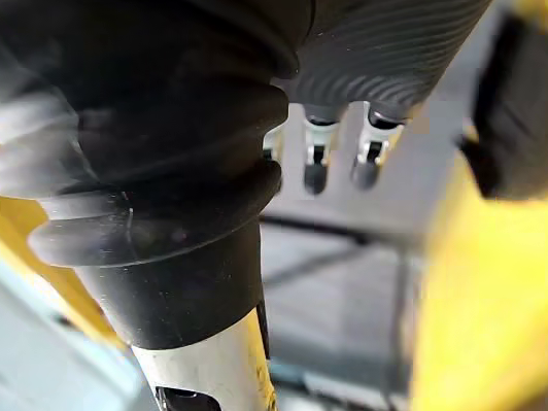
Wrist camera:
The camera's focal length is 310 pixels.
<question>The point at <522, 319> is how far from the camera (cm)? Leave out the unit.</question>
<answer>30.9</answer>
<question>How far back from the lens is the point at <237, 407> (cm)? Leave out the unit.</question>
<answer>9.1</answer>
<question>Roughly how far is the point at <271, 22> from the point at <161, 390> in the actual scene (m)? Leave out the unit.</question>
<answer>0.096</answer>
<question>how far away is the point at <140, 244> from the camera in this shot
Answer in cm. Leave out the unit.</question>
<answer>6.2</answer>
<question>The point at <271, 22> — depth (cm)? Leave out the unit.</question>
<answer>5.6</answer>
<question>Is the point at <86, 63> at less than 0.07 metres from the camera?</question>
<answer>Yes.</answer>
